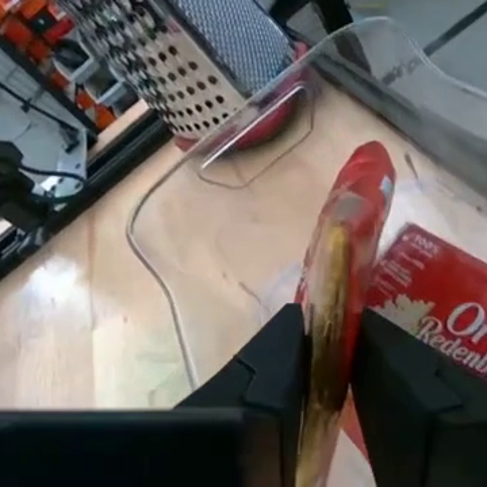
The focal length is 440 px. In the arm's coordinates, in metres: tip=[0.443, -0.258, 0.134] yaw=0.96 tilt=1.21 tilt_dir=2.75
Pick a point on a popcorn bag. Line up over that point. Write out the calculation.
Popcorn bag: at (336, 257)
Spot straight below the gripper: (448, 466)
Gap right in the image ≈ 0.013 m (measured in the arm's xy plane; from this camera angle, the point appears left of the landing spot)
Gap up in the image ≈ -0.003 m
Image right, in the arm's axes = (cos(yaw), sin(yaw)) = (cos(0.96), sin(0.96)) = (0.574, 0.819)
Image up, in the arm's axes = (-sin(yaw), cos(yaw)) = (-0.819, 0.574)
Move = gap right · image right + gap up · image up = 0.013 · (0.574, 0.819) + (-0.003) · (-0.819, 0.574) = (0.010, 0.009) m
New position = tip + move = (0.443, -0.258) + (0.010, 0.009) = (0.453, -0.249) m
Length of the move = √(0.010² + 0.009²) = 0.013 m
Already lined up (within 0.02 m)? 0.013 < 0.02, so yes
